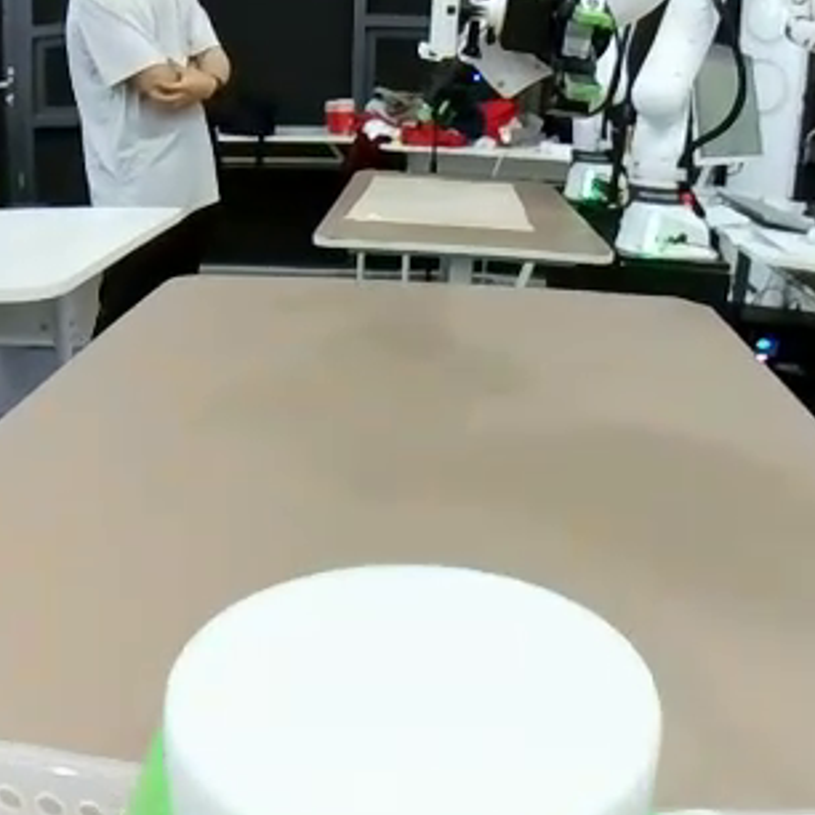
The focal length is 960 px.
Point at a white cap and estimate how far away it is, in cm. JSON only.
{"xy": [411, 752], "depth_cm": 9.0}
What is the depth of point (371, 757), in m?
0.089
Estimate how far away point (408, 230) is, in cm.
194.3
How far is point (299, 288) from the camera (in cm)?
99.2
